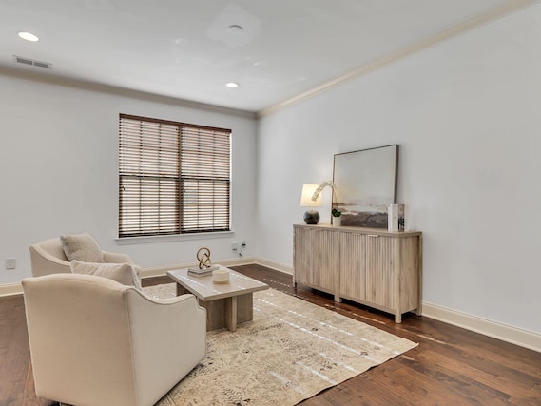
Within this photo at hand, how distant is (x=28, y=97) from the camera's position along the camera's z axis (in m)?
4.22

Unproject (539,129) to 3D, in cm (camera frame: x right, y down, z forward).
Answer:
(212, -58, 253)

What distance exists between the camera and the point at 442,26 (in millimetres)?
3026

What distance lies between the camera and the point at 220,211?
5.83 meters

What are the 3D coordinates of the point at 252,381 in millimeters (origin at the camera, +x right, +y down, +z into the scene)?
(-115, 1148, 2087)

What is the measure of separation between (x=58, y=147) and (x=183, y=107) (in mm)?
1898

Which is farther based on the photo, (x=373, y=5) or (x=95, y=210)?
(x=95, y=210)

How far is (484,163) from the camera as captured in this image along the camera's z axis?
287cm

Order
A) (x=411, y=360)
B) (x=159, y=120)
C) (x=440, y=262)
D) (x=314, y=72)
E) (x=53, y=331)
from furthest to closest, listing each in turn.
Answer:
(x=159, y=120), (x=314, y=72), (x=440, y=262), (x=411, y=360), (x=53, y=331)

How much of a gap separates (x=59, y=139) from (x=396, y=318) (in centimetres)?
469

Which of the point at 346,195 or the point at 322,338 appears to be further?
the point at 346,195

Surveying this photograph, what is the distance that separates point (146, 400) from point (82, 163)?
3837 millimetres

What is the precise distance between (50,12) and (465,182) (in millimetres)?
4008

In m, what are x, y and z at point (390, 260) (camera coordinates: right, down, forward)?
(1.18, 0.56, 3.18)

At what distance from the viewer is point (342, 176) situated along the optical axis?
422 cm

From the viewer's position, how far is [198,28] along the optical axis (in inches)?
121

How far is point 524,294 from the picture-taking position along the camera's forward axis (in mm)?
2615

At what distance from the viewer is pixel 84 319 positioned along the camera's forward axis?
5.36ft

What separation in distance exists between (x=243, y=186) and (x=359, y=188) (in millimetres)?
2590

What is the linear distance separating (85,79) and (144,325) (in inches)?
160

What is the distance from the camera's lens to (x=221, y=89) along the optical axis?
479cm

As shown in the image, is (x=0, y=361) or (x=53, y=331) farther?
(x=0, y=361)

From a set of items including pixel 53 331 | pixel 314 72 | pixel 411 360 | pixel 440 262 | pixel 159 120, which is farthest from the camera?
pixel 159 120
